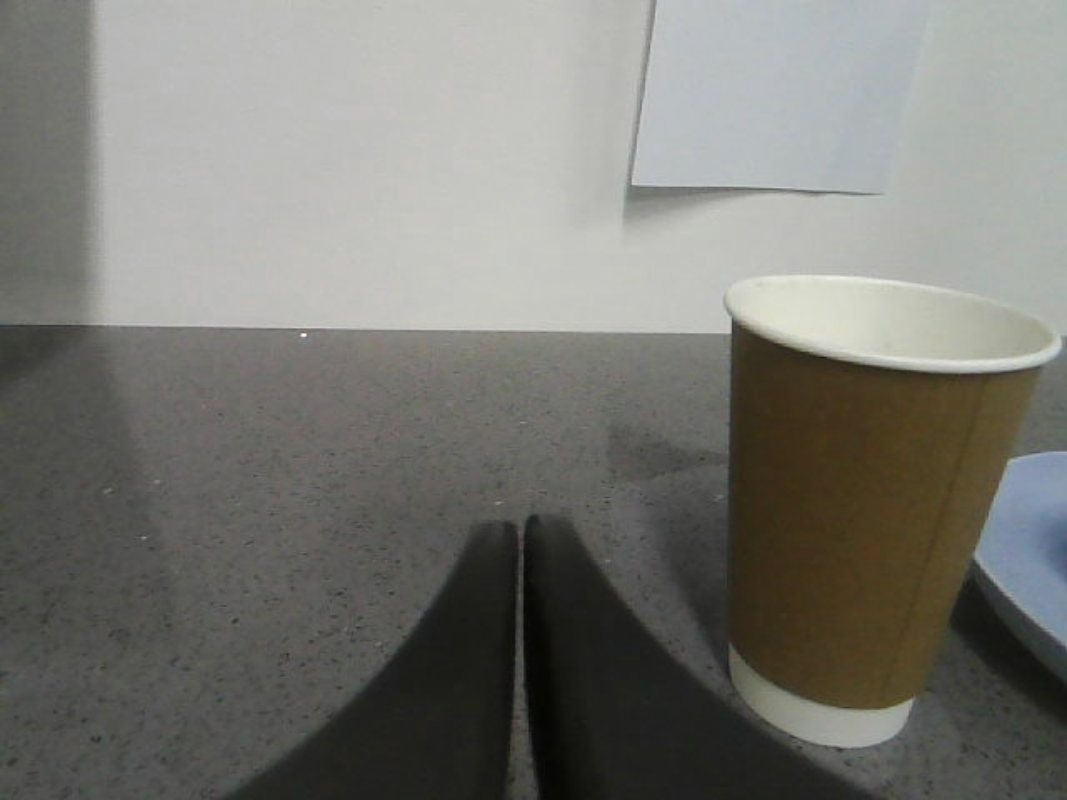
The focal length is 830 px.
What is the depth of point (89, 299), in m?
0.616
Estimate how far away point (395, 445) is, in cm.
44.3
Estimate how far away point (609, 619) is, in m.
0.088
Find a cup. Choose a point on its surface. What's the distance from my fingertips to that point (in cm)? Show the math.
Where the fingertips would meet: pixel (519, 573), depth ~ 12.0 cm
Cup: pixel (879, 392), depth ~ 20.8 cm
Forward = object depth - fingertip depth = 20.8 - 12.0 = 8.8 cm
Right of the fingertips ~ 9.0 cm
Down from the fingertips ~ -2.4 cm
Straight-line distance = sqrt(forward**2 + right**2 + down**2) = sqrt(8.8**2 + 9.0**2 + (-2.4)**2) = 12.8 cm
